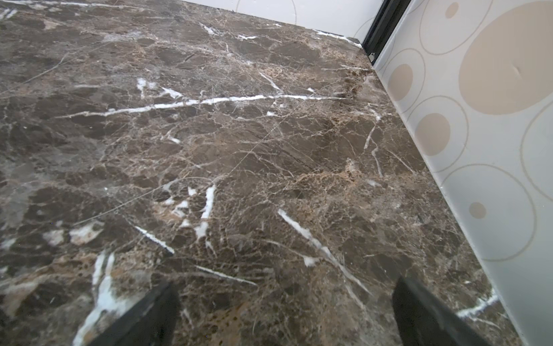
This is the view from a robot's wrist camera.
pixel column 521, row 47 to pixel column 182, row 90 straight line (centimetres)	35.8
pixel column 149, row 111 camera depth (centimetres)	20.6
spatial distance pixel column 196, row 11 to pixel column 295, row 163 (centimetres)	26.0
pixel column 436, row 304 depth from viewpoint (centimetres)	7.6
pixel column 182, row 90 minus pixel column 422, row 259 depth (centimetres)	4.2
pixel column 521, row 47 camera range (centimetres)	22.0
